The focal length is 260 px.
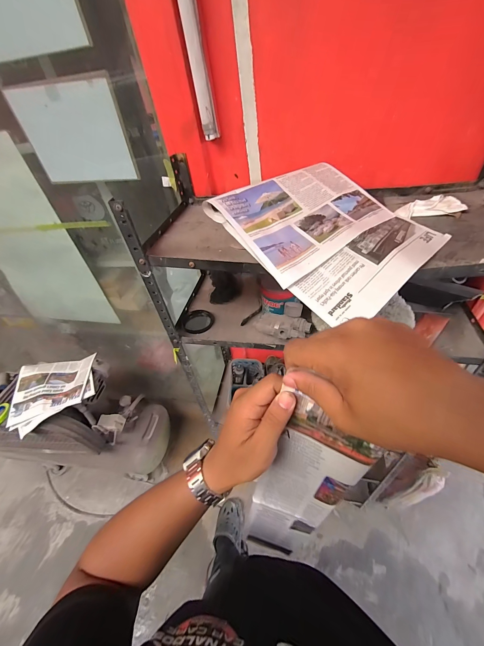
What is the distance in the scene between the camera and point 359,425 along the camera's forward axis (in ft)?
0.57

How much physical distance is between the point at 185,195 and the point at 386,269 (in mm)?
535

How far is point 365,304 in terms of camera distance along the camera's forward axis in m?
0.39

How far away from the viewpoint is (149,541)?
297 mm

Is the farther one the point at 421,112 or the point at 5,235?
the point at 5,235

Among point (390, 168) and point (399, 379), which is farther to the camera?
point (390, 168)

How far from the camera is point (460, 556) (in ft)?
3.67

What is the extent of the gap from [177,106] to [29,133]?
18.75 inches

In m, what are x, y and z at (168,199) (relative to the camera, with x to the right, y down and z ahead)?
(-0.218, -0.366, 0.759)

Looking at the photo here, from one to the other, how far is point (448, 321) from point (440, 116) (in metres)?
0.42

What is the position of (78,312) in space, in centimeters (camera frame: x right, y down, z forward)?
(-87.7, -5.4, 137.9)

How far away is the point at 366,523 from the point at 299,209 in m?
1.46

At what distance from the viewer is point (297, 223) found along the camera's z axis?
467mm

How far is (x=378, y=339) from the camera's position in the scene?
169 mm

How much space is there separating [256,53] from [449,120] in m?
0.40

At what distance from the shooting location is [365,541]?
117.8 centimetres

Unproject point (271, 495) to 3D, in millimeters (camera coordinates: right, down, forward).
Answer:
(42, 251, 372)

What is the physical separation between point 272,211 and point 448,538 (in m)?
1.62

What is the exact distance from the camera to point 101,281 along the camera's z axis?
1.08 meters

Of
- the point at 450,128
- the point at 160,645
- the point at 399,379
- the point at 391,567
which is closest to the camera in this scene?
the point at 399,379

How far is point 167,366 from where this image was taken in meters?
1.45

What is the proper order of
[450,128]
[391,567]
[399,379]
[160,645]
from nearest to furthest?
[399,379], [160,645], [450,128], [391,567]

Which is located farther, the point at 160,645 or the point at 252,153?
the point at 252,153
